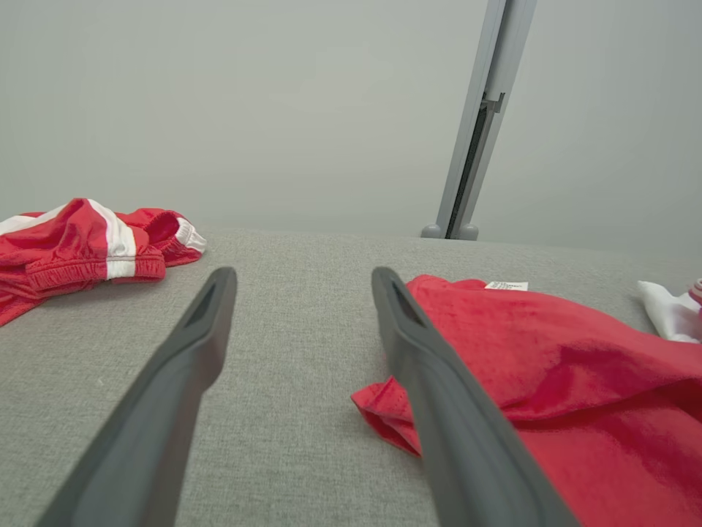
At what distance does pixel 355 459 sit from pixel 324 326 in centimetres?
10.6

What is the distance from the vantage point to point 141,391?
0.06 metres

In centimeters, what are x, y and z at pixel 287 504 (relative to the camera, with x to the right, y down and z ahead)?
(-2.9, 11.2, 15.6)

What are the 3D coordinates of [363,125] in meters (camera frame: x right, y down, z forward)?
(0.022, -0.252, 0.663)

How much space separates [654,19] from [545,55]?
188mm

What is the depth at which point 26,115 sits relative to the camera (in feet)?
1.91

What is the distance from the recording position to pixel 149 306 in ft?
0.88

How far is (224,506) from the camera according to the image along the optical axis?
151mm

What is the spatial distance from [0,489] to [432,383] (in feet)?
0.70

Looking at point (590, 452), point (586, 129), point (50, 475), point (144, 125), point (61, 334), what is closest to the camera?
point (50, 475)

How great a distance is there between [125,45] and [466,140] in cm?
62.3

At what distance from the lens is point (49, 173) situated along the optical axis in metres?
0.63

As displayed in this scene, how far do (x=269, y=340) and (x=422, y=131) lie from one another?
1.835 ft

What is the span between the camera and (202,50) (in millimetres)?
577

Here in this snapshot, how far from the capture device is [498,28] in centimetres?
62.2

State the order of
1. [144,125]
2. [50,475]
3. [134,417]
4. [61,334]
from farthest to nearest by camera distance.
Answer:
1. [144,125]
2. [61,334]
3. [50,475]
4. [134,417]

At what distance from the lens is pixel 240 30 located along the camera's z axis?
573 millimetres

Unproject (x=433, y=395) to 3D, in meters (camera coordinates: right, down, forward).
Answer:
(0.016, 0.025, 0.067)

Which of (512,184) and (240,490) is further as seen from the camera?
(512,184)

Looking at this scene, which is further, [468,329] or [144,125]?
[144,125]

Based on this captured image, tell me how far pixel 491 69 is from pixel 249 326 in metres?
0.66

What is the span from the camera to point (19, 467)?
151 mm

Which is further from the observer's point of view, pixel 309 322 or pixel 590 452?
pixel 309 322
